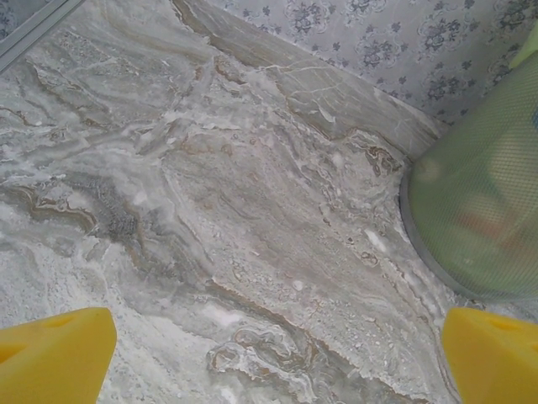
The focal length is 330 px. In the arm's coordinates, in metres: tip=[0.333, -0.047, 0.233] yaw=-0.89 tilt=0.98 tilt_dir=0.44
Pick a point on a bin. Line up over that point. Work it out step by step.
Bin: at (479, 219)
Going straight down, the gripper lands at: (193, 362)
Error right in the image ≈ 0.245 m
Error up in the image ≈ 0.122 m
Image right, in the arm's axes = (cos(yaw), sin(yaw)) = (cos(-0.89), sin(-0.89)) = (0.629, -0.777)
Image up, in the arm's axes = (-sin(yaw), cos(yaw)) = (0.777, 0.629)
Move = error right * image right + error up * image up = 0.245 * (0.629, -0.777) + 0.122 * (0.777, 0.629) = (0.249, -0.114) m
New position = tip + move = (0.333, -0.047) + (0.249, -0.114) = (0.582, -0.161) m
Distance to move = sqrt(0.249^2 + (-0.114)^2) = 0.274 m
Lined up to begin with (within 0.02 m)? 0.274 >= 0.02, so no
